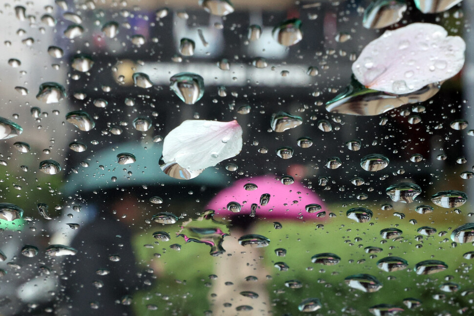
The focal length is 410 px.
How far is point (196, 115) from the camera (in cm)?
271.5
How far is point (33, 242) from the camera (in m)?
3.198
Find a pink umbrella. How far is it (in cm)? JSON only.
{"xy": [268, 200], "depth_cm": 301.0}
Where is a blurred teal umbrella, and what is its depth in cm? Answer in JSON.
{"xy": [132, 171], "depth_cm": 293.4}
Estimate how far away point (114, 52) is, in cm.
249.7
